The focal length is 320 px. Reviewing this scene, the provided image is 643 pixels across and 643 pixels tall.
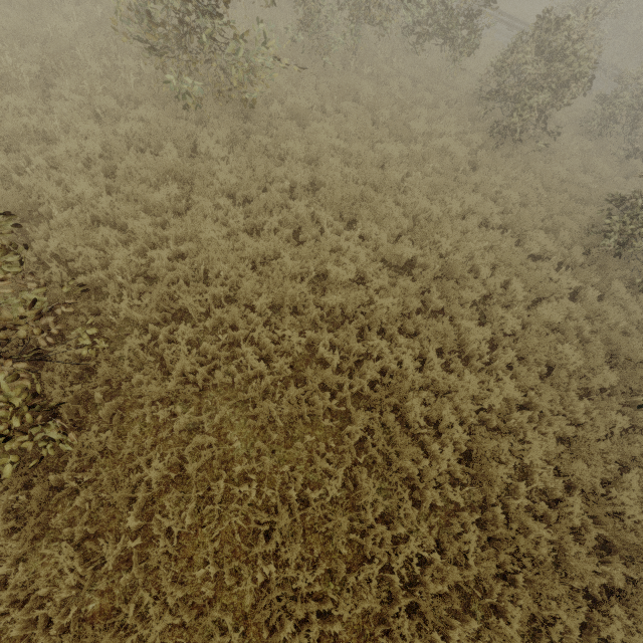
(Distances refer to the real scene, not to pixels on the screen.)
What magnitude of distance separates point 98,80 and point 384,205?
7710mm

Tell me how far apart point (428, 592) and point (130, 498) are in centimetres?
463

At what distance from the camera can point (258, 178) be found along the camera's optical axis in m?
7.79

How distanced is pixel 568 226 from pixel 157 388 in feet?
39.5

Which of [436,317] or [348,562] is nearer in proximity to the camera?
[348,562]

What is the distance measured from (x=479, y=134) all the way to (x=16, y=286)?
13.9 meters

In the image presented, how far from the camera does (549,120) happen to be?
1361 centimetres

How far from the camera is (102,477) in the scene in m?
4.71

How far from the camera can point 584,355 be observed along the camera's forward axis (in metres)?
8.00

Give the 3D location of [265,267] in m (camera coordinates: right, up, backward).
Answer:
(-1.20, 1.15, -6.89)

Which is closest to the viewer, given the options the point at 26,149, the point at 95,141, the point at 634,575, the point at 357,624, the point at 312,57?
the point at 357,624

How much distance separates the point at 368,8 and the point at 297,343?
10479 millimetres

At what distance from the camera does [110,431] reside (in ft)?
15.2

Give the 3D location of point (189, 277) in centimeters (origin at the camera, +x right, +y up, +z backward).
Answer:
(-264, 87, -643)

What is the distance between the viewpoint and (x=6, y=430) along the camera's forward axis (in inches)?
142

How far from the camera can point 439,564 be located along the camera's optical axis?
4980 millimetres

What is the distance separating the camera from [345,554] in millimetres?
4973

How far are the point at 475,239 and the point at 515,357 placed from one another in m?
3.59

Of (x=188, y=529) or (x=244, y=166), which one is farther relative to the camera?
(x=244, y=166)

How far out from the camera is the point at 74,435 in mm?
4332

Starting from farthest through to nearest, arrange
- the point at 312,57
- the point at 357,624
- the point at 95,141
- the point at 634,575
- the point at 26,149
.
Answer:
the point at 312,57 > the point at 95,141 > the point at 26,149 > the point at 634,575 > the point at 357,624

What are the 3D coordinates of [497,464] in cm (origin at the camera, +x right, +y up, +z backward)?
(322, -262, -588)

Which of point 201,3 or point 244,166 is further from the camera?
point 244,166
